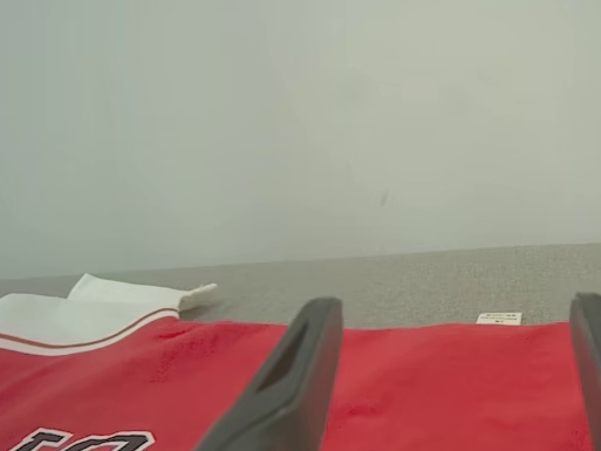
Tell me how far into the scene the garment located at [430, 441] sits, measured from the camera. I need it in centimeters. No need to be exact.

24 cm

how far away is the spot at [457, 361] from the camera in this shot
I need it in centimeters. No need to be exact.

28 cm

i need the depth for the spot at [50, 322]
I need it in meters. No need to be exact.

0.42 m

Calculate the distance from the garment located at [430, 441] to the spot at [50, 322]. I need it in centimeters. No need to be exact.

28 cm

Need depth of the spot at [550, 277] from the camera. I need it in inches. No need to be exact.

15 in

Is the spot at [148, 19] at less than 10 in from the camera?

no

